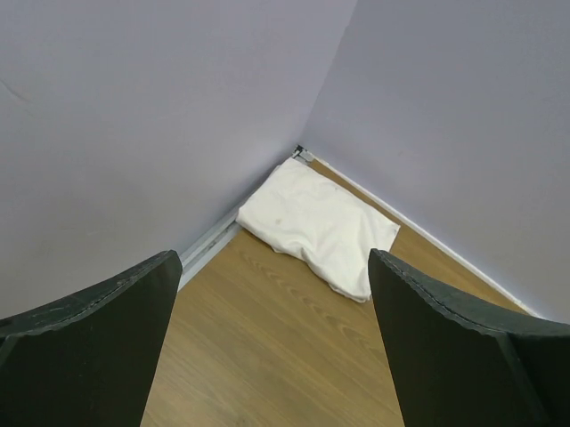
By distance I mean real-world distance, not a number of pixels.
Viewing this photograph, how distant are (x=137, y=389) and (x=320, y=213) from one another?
61.4 cm

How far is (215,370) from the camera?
51.2 centimetres

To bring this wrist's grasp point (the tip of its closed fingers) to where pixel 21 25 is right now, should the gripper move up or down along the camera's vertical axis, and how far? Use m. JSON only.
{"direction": "up", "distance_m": 0.121}

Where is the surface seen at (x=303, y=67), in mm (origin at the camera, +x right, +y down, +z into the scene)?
(26, -248, 569)

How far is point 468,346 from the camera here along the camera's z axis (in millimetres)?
69

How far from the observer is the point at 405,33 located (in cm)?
58.0

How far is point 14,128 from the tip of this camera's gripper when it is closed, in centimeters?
19.8

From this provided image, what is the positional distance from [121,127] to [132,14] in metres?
0.095

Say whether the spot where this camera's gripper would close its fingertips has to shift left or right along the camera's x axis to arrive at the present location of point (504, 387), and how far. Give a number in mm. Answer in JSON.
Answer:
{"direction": "right", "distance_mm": 44}

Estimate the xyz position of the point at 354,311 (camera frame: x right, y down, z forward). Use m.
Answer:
(0.122, 0.169, 0.629)

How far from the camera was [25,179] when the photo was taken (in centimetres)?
25.2

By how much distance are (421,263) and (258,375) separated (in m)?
0.419

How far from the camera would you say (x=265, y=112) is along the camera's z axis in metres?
0.557

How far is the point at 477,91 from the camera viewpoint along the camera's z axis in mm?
574

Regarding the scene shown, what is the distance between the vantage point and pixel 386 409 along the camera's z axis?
55.0cm

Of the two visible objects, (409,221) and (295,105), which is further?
(409,221)

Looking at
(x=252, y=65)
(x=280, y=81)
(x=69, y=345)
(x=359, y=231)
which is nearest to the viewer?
(x=69, y=345)

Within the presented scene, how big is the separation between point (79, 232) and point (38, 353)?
1.058ft

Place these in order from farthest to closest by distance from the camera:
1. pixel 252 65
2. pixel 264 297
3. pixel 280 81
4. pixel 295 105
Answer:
pixel 295 105, pixel 264 297, pixel 280 81, pixel 252 65

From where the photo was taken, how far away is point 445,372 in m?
0.079

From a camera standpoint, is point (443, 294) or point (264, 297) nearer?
point (443, 294)

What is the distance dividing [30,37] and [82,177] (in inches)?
5.08

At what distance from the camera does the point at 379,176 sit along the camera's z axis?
0.784 m

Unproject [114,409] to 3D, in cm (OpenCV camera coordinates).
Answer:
(-4.7, 5.2, 9.3)

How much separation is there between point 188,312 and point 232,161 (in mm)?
251

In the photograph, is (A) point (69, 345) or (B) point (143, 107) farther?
(B) point (143, 107)

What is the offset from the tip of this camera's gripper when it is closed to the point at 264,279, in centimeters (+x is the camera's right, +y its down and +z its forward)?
(-3.5, 9.1, 46.4)
